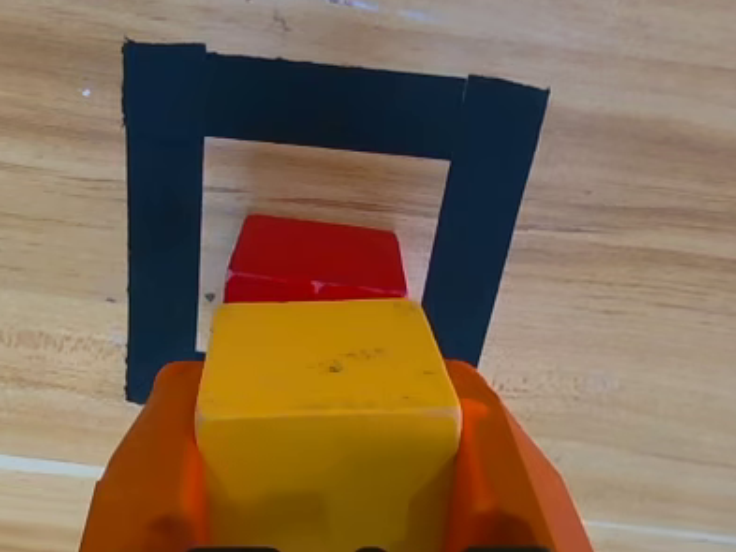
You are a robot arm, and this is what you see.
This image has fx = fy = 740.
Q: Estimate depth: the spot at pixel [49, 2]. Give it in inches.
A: 6.8 in.
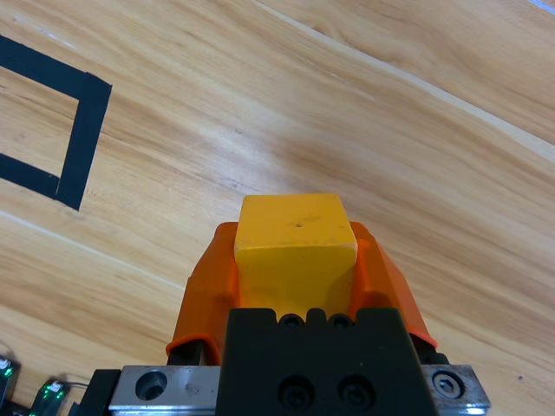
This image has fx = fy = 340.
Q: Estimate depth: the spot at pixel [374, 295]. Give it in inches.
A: 4.0 in.
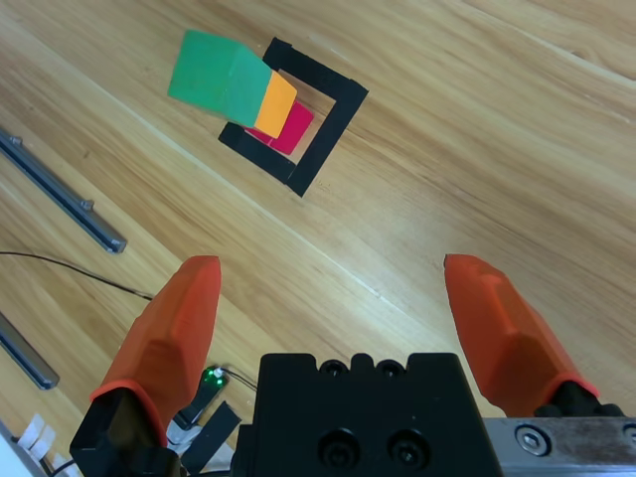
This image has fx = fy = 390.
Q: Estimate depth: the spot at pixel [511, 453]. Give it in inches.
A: 2.8 in.
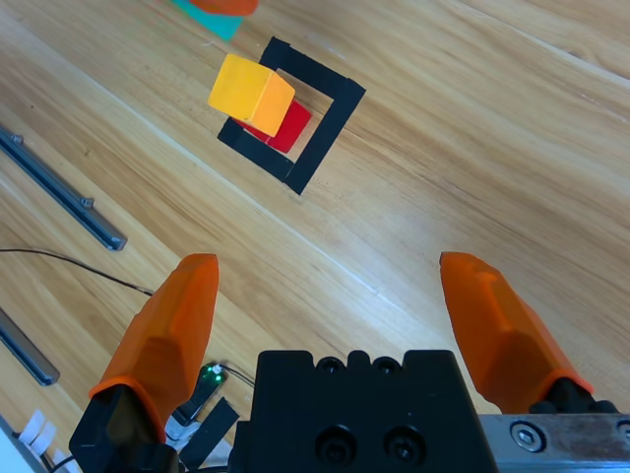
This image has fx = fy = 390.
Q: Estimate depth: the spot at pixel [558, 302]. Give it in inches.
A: 10.7 in.
